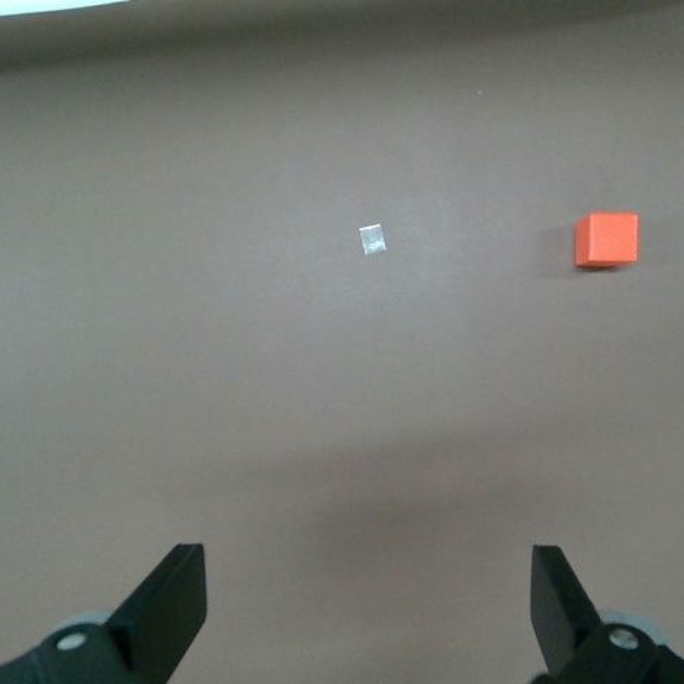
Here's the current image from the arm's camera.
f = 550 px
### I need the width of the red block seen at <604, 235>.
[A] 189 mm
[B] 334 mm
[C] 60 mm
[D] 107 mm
C

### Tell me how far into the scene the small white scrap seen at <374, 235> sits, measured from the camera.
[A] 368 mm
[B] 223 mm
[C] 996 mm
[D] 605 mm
D

